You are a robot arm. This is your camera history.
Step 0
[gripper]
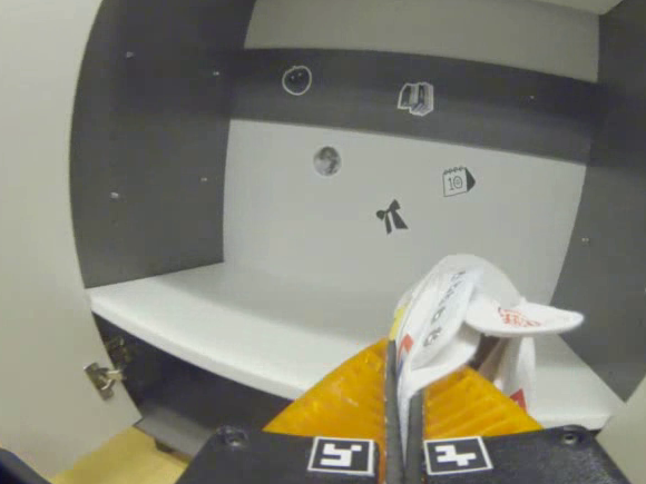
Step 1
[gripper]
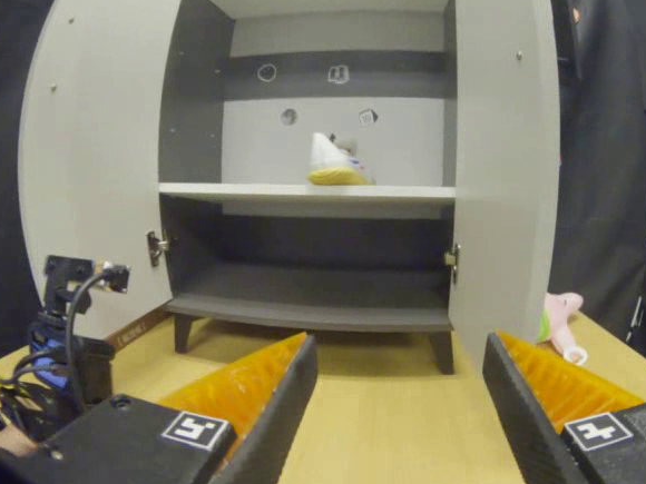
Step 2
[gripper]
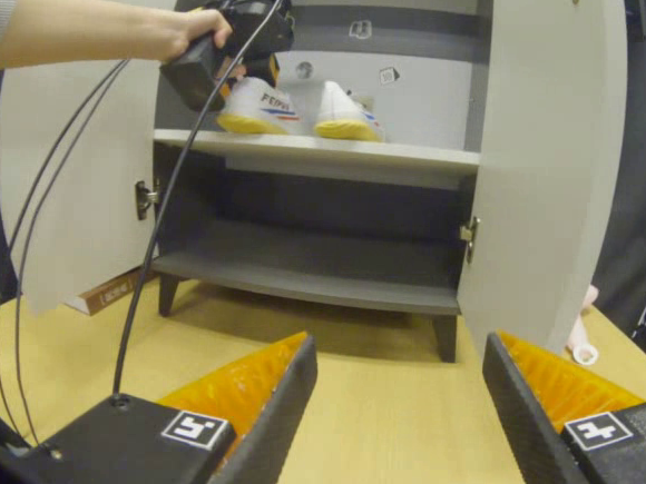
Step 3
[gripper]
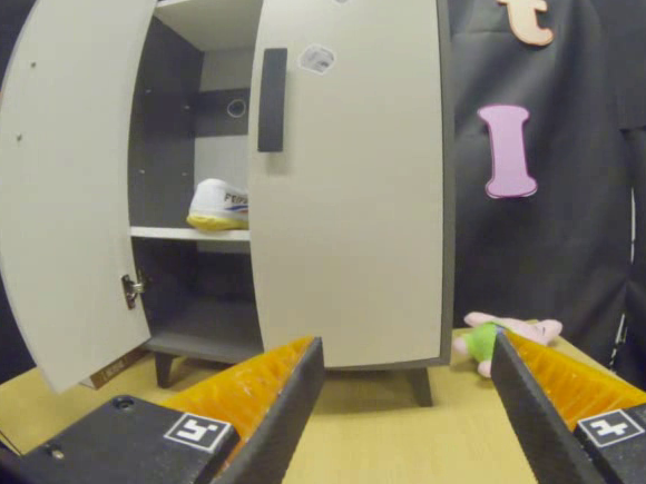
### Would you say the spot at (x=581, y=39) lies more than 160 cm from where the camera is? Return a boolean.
False

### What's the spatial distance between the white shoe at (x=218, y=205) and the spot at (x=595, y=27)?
135.1 cm.

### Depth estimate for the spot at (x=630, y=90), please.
70.8 cm.

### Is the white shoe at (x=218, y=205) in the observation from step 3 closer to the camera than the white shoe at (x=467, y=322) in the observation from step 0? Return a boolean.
False

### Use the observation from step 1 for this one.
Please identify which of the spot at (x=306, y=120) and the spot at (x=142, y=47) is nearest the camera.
The spot at (x=142, y=47).

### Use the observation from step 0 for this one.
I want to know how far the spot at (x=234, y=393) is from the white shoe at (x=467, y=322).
43.0 cm.

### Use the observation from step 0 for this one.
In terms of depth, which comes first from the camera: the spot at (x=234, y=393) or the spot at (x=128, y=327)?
The spot at (x=128, y=327).

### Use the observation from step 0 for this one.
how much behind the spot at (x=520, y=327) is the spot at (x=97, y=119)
14.7 cm.

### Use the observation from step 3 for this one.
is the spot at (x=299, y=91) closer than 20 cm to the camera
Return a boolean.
False

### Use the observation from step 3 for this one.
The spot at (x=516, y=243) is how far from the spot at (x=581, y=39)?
85.6 cm.

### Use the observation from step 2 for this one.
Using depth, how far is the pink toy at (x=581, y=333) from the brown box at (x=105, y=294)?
85.4 cm.

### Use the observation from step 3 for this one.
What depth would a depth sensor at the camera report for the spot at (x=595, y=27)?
74.5 cm.

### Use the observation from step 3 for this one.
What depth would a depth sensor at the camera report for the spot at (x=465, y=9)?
84.2 cm.

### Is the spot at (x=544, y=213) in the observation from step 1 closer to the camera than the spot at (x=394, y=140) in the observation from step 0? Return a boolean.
True

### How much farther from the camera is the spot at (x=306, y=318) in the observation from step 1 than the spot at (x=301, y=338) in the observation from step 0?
17.0 cm.

